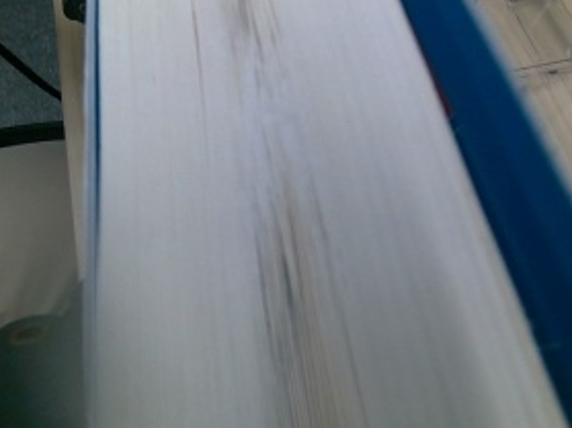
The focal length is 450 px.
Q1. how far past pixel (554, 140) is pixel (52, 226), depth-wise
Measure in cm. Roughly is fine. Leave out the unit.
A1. 6

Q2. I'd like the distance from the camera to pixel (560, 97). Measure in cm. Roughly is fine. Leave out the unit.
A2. 34

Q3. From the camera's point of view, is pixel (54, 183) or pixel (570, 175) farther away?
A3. pixel (54, 183)

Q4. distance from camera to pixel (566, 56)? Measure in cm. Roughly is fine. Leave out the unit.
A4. 35

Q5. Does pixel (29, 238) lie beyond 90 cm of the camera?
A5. Nope

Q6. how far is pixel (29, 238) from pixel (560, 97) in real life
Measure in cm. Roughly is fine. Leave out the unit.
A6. 44

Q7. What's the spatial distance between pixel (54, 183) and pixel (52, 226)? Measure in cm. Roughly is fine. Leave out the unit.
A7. 4

